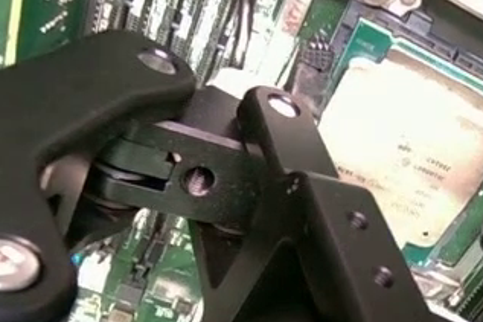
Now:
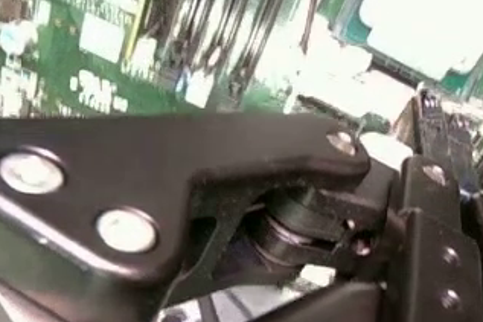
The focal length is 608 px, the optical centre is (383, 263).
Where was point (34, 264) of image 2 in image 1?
moved
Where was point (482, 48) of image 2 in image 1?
[450, 218]
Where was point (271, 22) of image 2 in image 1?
hidden
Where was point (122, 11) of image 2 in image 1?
out of view
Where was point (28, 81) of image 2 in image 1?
out of view
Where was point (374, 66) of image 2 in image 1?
hidden
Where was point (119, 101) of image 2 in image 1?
hidden
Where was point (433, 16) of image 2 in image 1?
[385, 186]
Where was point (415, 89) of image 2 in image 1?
hidden
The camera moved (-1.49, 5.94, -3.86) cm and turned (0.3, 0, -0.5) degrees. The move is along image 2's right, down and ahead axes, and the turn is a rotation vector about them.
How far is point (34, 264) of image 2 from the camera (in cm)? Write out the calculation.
In image 1: it moved, so can't triangulate
Estimated depth ≈ 6.8 cm
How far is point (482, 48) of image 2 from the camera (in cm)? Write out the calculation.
In image 1: (450, 218)
Lens distortion: small
Without the rotation = (450, 218) rotated by (-0.3, 0, 0.5) degrees = (450, 222)
Parallax in y = 222 - 48 = 174 px
Pixels from centre = 222 - 263 = -41 px
Depth = (focal length · move down - pixels from centre · move ahead) / parallax = (608 · 5.94 - (-41) · (-3.86)) / 174 = (3611.52 - 158.26) / 174 = 3453.26 / 174 = 19.8 cm
